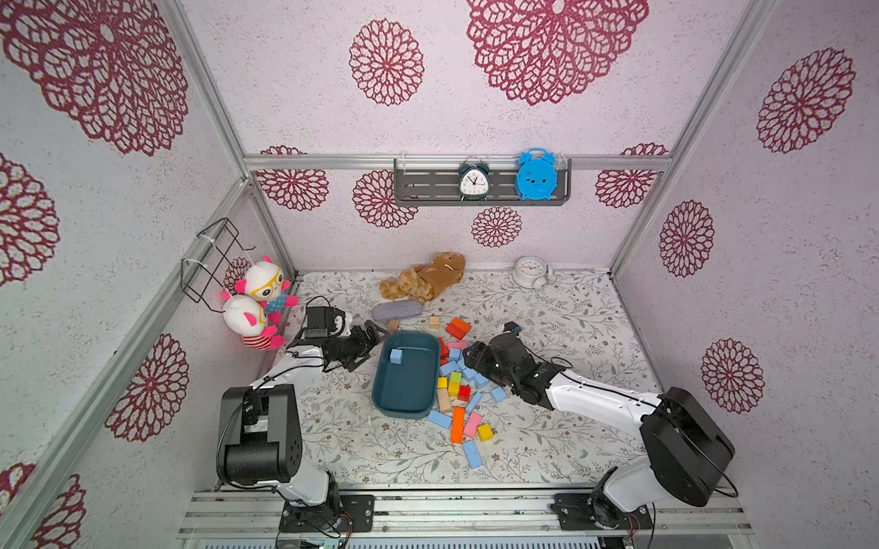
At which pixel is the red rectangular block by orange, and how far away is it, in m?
(457, 328), 1.074 m
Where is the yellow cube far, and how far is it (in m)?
(485, 433), 0.856 m
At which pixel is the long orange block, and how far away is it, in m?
(458, 422), 0.880 m
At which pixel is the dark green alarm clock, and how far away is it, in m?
(474, 180), 0.917 m
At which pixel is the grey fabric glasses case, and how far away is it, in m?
(383, 310), 1.086 m
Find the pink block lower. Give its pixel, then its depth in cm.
(475, 419), 88.9 cm
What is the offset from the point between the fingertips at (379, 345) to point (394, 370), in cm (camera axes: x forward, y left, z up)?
6.1, -3.3, -8.0
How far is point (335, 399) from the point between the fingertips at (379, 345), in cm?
19.3
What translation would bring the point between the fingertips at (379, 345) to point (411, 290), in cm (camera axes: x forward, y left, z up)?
9.7, -7.9, 15.4
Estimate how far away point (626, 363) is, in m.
1.005
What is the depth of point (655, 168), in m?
0.962
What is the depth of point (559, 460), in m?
0.831
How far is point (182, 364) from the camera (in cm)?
75.7
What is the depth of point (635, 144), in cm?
93.4
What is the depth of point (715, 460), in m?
0.451
